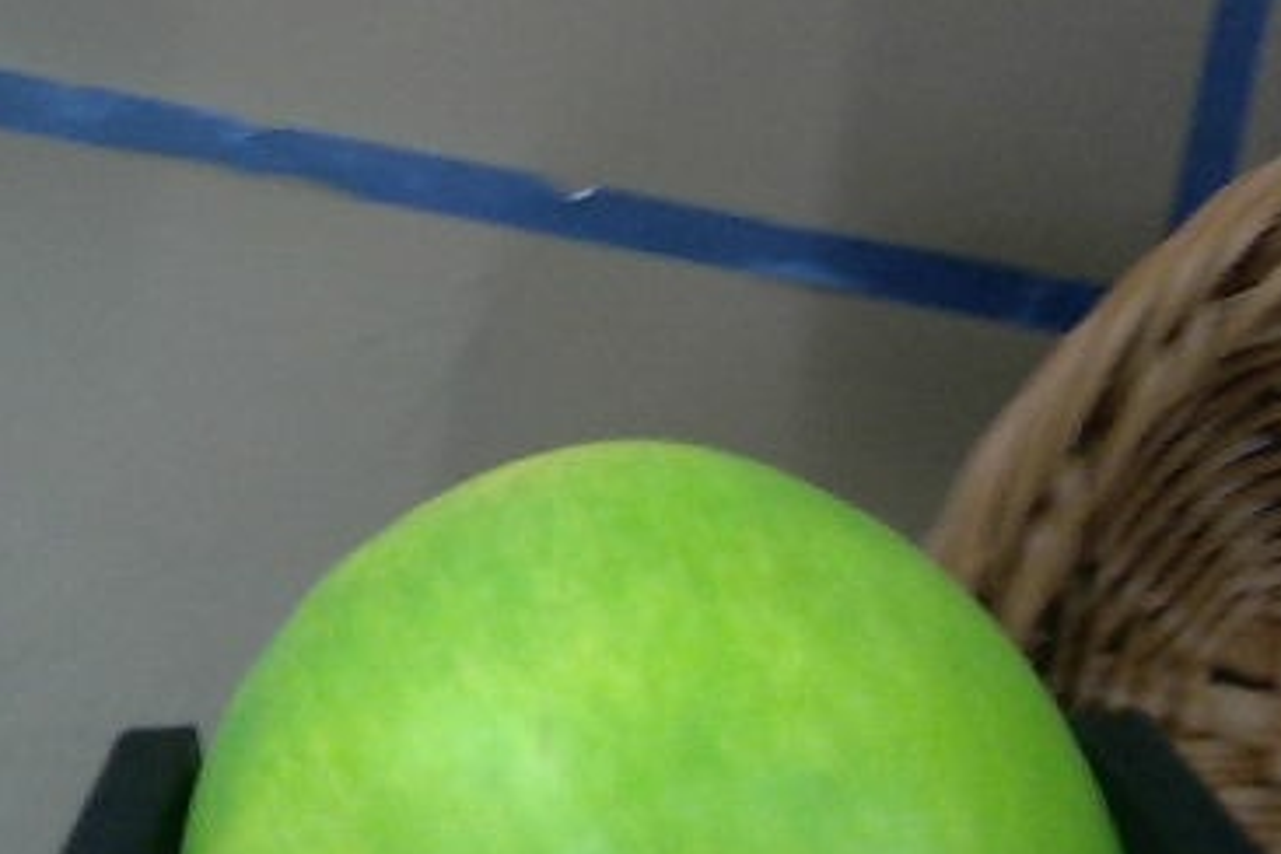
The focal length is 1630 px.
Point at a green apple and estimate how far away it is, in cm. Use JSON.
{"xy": [642, 740], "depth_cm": 12.6}
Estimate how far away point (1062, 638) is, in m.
0.278
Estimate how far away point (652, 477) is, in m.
0.149
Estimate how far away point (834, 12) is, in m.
0.279
